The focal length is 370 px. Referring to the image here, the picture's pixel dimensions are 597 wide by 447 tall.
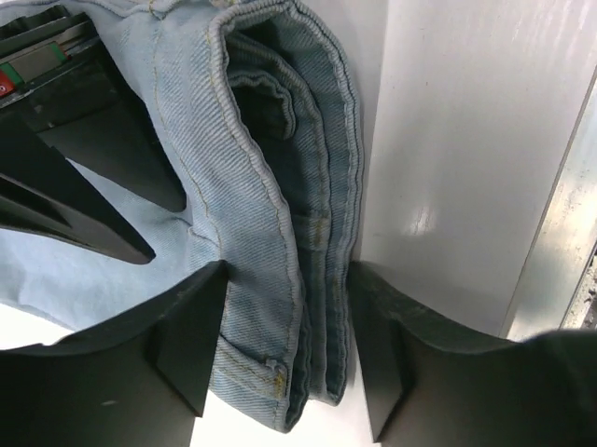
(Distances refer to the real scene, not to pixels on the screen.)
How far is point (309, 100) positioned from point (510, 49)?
62mm

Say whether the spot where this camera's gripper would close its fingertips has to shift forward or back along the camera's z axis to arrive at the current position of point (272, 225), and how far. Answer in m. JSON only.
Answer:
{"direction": "back", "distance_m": 0.027}

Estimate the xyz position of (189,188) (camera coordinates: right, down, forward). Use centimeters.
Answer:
(-4.0, -1.5, 13.2)

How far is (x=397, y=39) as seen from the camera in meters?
0.12

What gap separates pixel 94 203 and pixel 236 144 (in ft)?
0.21

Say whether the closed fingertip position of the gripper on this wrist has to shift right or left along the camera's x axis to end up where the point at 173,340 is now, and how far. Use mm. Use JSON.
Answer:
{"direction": "left", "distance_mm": 26}

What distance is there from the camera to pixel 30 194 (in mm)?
126

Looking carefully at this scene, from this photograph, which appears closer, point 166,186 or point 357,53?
point 357,53

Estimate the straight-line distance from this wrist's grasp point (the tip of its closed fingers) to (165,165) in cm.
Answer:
7.0

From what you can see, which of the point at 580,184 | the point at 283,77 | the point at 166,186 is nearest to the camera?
the point at 580,184

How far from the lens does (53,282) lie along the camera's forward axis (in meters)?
0.32

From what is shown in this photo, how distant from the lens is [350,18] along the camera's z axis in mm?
124

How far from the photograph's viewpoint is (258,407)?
144mm

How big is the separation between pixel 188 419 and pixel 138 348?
4.2cm

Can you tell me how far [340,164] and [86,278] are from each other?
0.24 metres

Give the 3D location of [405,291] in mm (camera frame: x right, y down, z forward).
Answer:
(40, 24, 139)

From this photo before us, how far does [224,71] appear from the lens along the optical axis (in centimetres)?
10.2

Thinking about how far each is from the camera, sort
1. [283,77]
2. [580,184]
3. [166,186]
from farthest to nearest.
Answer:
[166,186], [283,77], [580,184]

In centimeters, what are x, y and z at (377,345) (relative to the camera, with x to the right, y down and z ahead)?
(2.0, 3.1, 9.7)

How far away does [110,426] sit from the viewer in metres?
0.07

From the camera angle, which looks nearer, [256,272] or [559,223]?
[559,223]

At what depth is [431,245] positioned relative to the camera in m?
0.13

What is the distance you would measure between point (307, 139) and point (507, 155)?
0.07 m

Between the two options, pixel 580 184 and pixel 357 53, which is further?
pixel 357 53

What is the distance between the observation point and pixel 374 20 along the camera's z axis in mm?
120

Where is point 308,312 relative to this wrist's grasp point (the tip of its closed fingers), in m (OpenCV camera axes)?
(0.009, 0.018, 0.001)

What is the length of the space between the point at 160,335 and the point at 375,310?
0.05 metres
